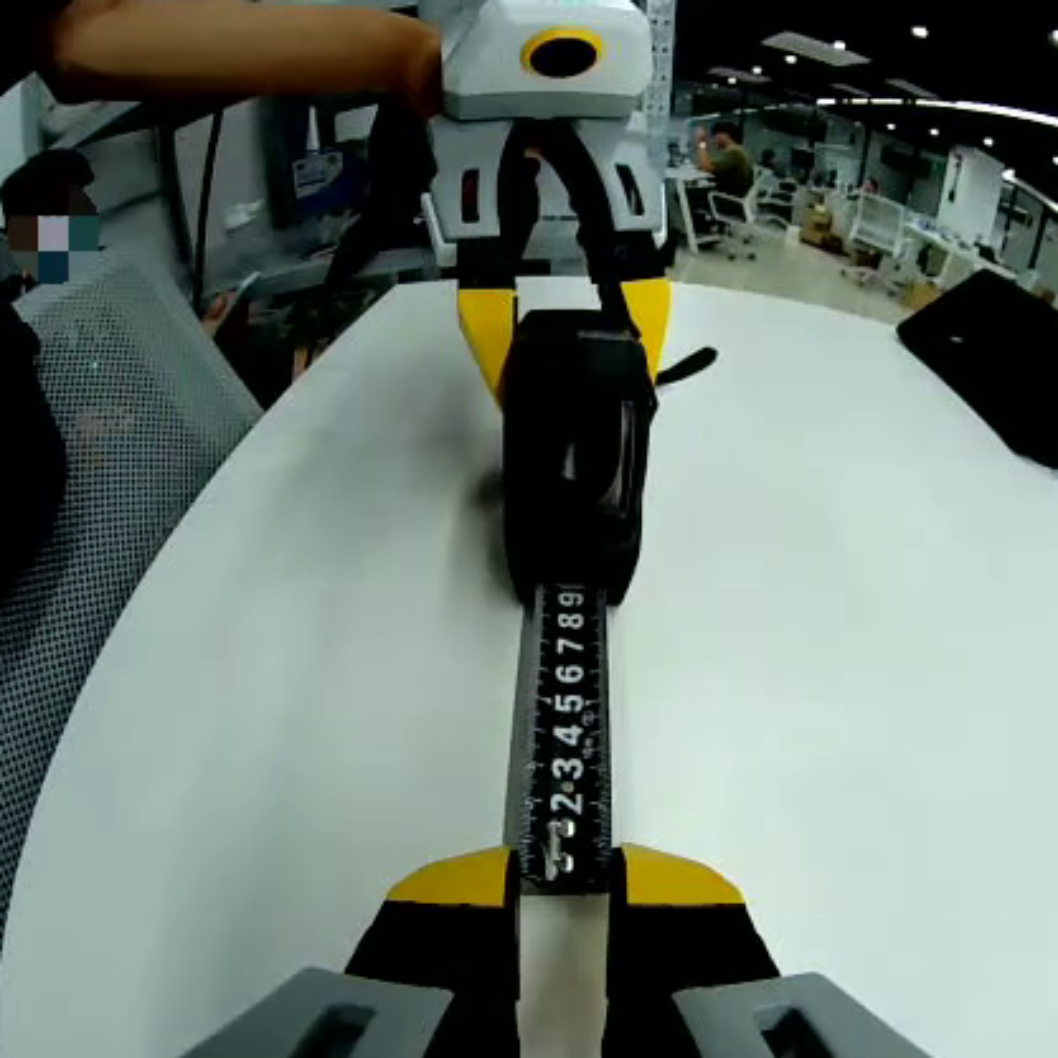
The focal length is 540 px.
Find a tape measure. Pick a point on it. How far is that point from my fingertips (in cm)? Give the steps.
Where the fingertips would meet: pixel (581, 830), depth: about 12.5 cm
Tape measure: pixel (564, 714), depth: about 14.2 cm
Ahead = object depth - fingertip depth = 14.2 - 12.5 = 1.7 cm
Right of the fingertips: about -0.4 cm
Down from the fingertips: about -2.7 cm
Distance = sqrt(ahead^2 + right^2 + down^2) = sqrt(1.7^2 + (-0.4)^2 + (-2.7)^2) = 3.2 cm
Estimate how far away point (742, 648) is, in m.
0.18
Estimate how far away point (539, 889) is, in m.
0.12
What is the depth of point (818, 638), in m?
0.18
